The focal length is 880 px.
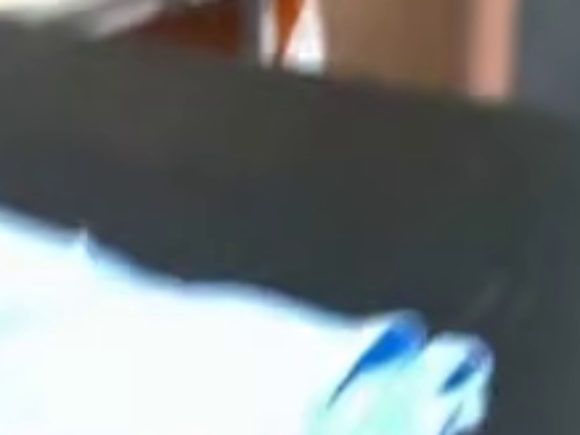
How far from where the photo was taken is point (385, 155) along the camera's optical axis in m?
0.52

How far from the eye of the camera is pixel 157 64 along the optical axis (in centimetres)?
66.6

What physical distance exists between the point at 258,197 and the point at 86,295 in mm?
136

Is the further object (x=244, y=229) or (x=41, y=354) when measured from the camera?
(x=244, y=229)

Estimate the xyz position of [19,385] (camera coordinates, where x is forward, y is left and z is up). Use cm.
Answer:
(30.3, 9.0, -5.7)

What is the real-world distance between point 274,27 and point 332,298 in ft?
3.12

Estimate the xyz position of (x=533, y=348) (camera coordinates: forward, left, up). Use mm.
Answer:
(343, -99, -53)

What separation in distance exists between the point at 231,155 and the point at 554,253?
0.20 meters

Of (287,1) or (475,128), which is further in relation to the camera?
(287,1)

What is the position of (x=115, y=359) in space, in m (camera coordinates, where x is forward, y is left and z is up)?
(0.316, 0.061, -0.050)

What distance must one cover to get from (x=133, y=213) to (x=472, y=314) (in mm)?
187

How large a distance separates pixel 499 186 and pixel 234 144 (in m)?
0.16

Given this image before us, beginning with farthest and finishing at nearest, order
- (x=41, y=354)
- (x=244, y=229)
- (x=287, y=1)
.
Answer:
(x=287, y=1), (x=244, y=229), (x=41, y=354)

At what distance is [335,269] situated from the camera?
0.40m

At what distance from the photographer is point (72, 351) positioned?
12.61 inches

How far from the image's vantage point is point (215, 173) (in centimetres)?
49.8

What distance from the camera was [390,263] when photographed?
1.326 feet

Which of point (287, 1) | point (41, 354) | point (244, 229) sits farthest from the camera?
point (287, 1)

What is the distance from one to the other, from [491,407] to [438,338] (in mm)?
46

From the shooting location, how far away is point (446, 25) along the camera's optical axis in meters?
1.98

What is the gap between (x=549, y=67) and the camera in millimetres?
3248

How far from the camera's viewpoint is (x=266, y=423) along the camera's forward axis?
0.925ft
